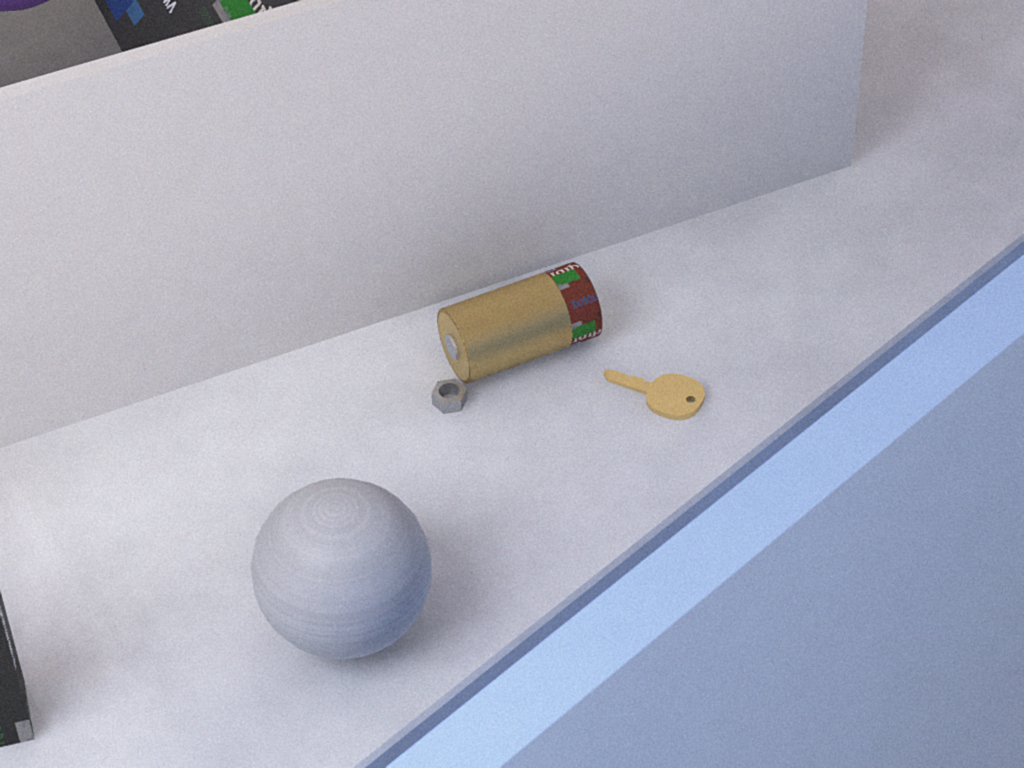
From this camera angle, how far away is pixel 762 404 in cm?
101.9

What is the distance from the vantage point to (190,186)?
0.965 metres

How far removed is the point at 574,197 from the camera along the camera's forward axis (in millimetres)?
1060

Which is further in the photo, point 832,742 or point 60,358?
point 60,358

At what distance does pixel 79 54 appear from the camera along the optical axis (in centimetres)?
118.9

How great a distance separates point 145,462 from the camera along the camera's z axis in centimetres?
100.5

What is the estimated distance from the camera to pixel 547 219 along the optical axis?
1.061 m

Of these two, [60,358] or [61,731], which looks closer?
[61,731]

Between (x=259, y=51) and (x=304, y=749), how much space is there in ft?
0.854

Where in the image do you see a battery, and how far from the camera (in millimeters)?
(519, 322), 1015 millimeters

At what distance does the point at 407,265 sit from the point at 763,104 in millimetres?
170

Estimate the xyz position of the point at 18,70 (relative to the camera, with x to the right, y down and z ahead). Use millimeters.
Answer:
(-234, -149, 1181)

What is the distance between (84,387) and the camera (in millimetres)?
1010

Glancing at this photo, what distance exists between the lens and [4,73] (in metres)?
1.180

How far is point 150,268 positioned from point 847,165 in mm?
329

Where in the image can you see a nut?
(449, 390)

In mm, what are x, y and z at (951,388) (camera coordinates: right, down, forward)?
(123, 1, 694)

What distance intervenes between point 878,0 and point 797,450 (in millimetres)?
575

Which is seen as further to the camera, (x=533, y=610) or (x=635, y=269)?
(x=635, y=269)
